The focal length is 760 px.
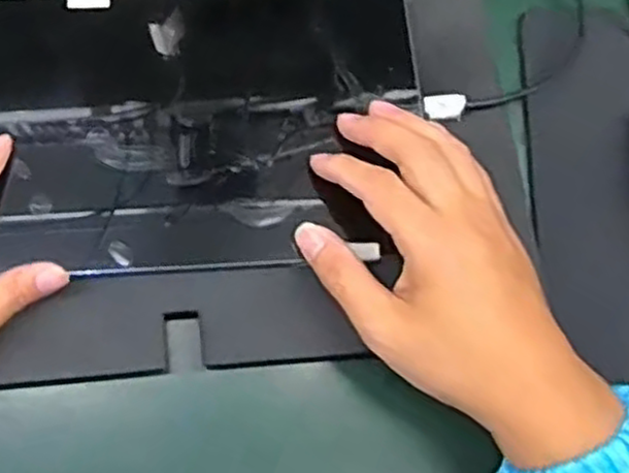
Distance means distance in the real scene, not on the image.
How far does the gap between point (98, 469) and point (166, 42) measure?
1.289 feet

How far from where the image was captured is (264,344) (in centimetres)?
41.6

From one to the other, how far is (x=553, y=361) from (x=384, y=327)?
0.075 meters

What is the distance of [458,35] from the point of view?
463 mm

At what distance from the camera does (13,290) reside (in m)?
0.366

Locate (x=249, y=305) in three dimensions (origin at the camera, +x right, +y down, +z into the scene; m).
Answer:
(-0.037, 0.037, 0.418)

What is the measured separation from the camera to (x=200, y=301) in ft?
1.353

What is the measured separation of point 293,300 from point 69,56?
40.9cm

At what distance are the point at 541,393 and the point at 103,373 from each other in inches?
8.34

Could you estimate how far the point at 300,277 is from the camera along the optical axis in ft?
1.394

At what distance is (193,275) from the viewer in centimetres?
41.3

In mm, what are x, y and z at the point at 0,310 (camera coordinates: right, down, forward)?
(-157, 38, 364)

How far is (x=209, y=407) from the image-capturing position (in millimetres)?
438

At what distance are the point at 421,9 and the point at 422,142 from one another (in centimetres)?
10.7

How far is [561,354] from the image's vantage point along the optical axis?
0.387 m

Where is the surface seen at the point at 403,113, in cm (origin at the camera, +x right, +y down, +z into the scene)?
(4.5, -6.6, 41.9)

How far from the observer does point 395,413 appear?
455 mm
